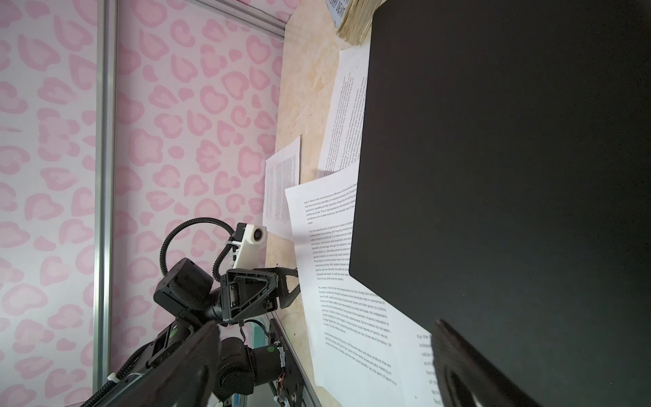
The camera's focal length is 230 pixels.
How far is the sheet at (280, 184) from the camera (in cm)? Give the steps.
True size ≈ 20.8 cm
Edges: (278, 235), (283, 148)
Apparent size = √((283 − 278)² + (235 − 148)²) = 87 px
Depth = focal length × true size ÷ apparent size = 230 × 20.8 ÷ 87 = 55.0 cm
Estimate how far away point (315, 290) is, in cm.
38.6
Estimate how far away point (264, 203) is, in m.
0.726
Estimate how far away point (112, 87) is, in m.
0.522
